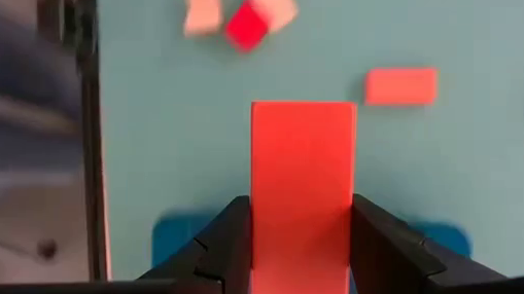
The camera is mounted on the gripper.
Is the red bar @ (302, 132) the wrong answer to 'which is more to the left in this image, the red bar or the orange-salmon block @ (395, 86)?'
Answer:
No.
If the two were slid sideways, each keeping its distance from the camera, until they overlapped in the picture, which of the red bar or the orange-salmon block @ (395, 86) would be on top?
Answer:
The red bar.
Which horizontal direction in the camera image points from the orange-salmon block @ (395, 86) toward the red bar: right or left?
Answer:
Left.
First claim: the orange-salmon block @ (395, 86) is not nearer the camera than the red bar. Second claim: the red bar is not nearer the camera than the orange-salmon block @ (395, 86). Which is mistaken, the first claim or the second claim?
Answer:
The second claim.
